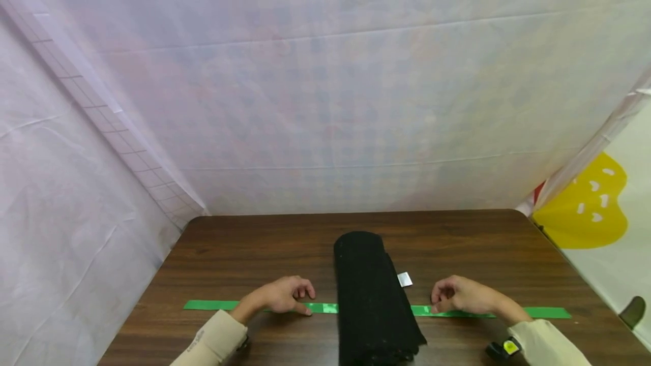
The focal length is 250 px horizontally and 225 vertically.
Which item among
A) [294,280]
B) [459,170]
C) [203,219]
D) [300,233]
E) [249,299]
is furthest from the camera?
[203,219]

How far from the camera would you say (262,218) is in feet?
2.56

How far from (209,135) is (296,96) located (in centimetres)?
22.2

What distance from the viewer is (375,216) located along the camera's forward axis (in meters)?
0.75

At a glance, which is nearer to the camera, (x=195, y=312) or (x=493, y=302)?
(x=493, y=302)

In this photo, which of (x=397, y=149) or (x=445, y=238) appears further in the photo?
(x=445, y=238)

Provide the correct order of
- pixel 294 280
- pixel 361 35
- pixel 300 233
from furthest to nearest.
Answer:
pixel 300 233 → pixel 294 280 → pixel 361 35

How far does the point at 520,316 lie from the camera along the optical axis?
39.7 centimetres

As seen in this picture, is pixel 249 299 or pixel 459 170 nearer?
pixel 249 299

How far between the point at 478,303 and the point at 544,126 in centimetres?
42.8

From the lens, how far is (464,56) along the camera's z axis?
41.0 cm

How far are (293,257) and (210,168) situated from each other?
1.080 feet

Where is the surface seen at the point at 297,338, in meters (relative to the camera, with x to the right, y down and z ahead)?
(-0.040, 0.343, 0.500)

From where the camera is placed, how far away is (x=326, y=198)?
696 millimetres

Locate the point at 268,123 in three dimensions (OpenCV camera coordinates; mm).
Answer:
(-98, -137, 510)

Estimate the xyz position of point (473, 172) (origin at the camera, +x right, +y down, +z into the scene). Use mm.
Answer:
(387, -33, 616)

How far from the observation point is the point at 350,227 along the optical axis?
0.72 metres

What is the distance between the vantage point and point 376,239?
0.55 metres

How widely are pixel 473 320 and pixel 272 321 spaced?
39.9 centimetres

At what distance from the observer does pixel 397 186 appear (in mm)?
647

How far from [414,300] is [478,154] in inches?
15.28

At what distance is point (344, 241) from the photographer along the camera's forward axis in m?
0.58

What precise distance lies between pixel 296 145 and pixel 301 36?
0.746 feet
